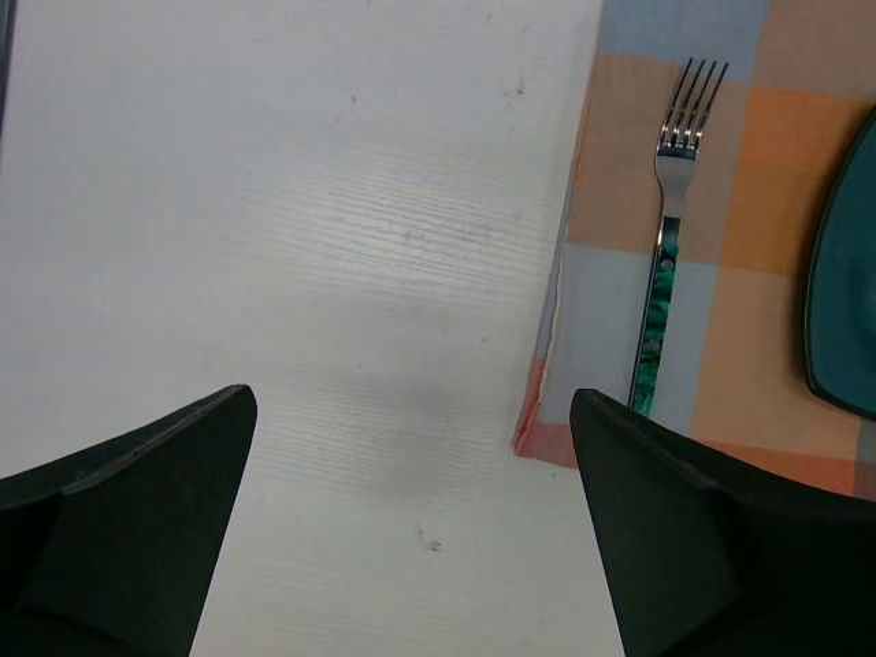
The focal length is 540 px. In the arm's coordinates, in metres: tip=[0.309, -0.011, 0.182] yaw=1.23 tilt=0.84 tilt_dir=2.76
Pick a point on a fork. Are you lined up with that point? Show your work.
Fork: pixel (671, 205)
Where the gripper would land if lowered straight down: (411, 353)
Gap right in the picture: about 0.150 m
Gap up in the picture: about 0.086 m
Picture right, in the arm's axes = (cos(yaw), sin(yaw)) = (cos(1.23), sin(1.23)) = (0.334, 0.942)
Picture up, in the arm's axes = (-sin(yaw), cos(yaw)) = (-0.942, 0.334)
Move = gap right * picture right + gap up * picture up = 0.150 * (0.334, 0.942) + 0.086 * (-0.942, 0.334) = (-0.031, 0.170) m
Target = tip + move = (0.309, -0.011) + (-0.031, 0.170) = (0.278, 0.159) m
Distance to move = sqrt((-0.031)^2 + 0.170^2) = 0.173 m
Lined up (within 0.02 m)? 0.173 >= 0.02, so no
